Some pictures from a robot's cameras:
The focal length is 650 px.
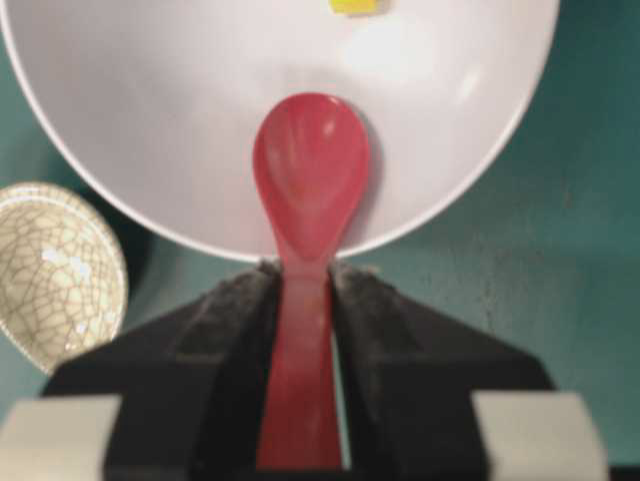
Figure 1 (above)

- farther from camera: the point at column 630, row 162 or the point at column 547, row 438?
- The point at column 630, row 162
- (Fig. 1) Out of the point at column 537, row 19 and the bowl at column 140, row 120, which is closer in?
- The point at column 537, row 19
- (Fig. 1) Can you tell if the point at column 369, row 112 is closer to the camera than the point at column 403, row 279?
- Yes
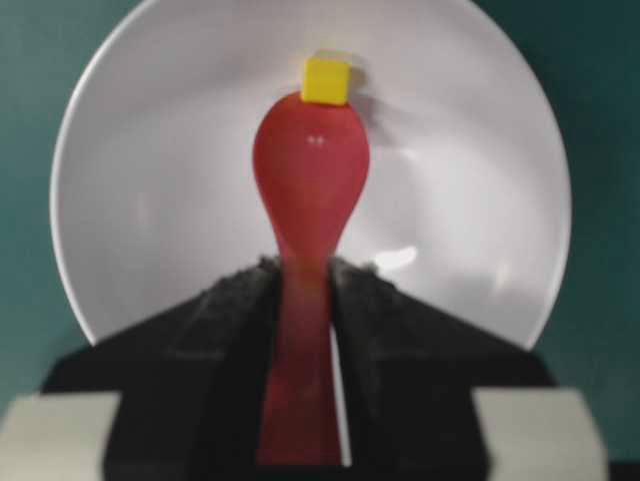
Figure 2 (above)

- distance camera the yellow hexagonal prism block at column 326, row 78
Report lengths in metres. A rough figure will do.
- 0.19 metres
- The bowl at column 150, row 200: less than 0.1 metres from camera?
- No
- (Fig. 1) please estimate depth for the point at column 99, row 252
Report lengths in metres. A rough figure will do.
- 0.27 metres
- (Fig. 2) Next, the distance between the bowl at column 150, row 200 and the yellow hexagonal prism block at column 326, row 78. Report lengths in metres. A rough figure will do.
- 0.08 metres
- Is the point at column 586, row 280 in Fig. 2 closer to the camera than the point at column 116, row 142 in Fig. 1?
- No
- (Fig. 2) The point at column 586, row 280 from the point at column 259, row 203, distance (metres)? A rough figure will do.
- 0.13 metres
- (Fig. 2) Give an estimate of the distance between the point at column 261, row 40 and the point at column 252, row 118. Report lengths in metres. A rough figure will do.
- 0.03 metres
